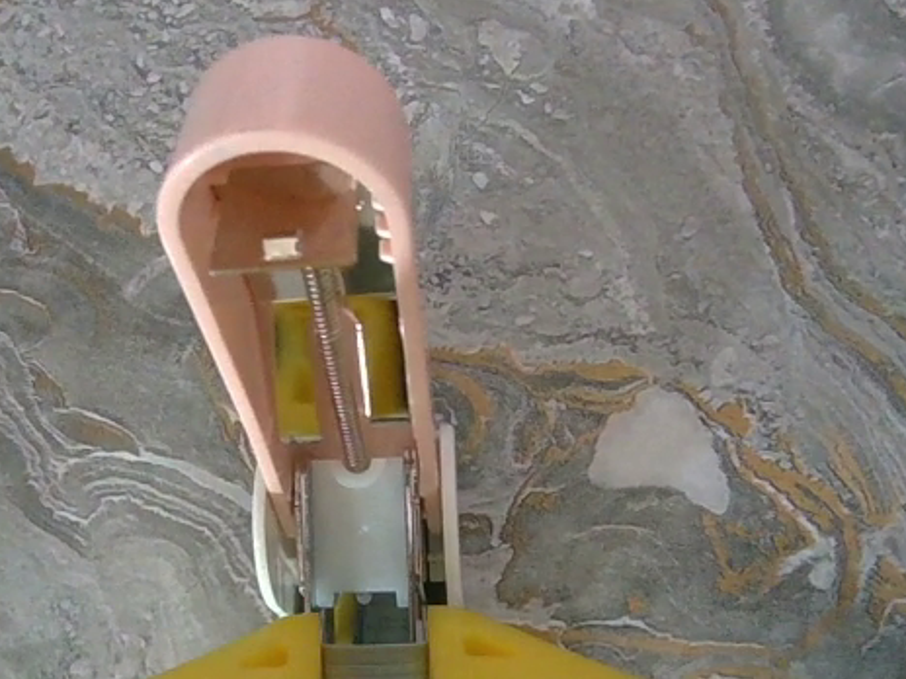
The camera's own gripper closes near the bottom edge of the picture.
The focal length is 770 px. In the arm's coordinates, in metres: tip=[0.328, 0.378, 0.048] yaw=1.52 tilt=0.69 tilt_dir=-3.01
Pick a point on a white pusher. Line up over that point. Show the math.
White pusher: at (366, 539)
Where the gripper would land: (376, 652)
Error right in the picture ≈ -0.002 m
Error up in the picture ≈ 0.014 m
Picture right, in the arm's axes = (cos(yaw), sin(yaw)) = (cos(1.52), sin(1.52)) = (0.051, 0.999)
Picture up, in the arm's axes = (-sin(yaw), cos(yaw)) = (-0.999, 0.051)
Move = error right * picture right + error up * picture up = -0.002 * (0.051, 0.999) + 0.014 * (-0.999, 0.051) = (-0.014, -0.001) m
Goal = tip + move = (0.328, 0.378) + (-0.014, -0.001) = (0.314, 0.377) m
Length of the move = sqrt((-0.014)^2 + (-0.001)^2) = 0.014 m
Lined up before the move (within 0.02 m)? 0.014 < 0.02, so yes
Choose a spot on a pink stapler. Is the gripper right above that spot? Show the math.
Pink stapler: at (299, 266)
Where the gripper would land: (376, 652)
Error right in the picture ≈ -0.001 m
Error up in the picture ≈ 0.037 m
Picture right, in the arm's axes = (cos(yaw), sin(yaw)) = (cos(1.52), sin(1.52)) = (0.051, 0.999)
Picture up, in the arm's axes = (-sin(yaw), cos(yaw)) = (-0.999, 0.051)
Move = error right * picture right + error up * picture up = -0.001 * (0.051, 0.999) + 0.037 * (-0.999, 0.051) = (-0.037, 0.001) m
Goal = tip + move = (0.328, 0.378) + (-0.037, 0.001) = (0.291, 0.379) m
Length of the move = sqrt((-0.037)^2 + 0.001^2) = 0.037 m
Lined up (within 0.02 m)? 0.037 >= 0.02, so no
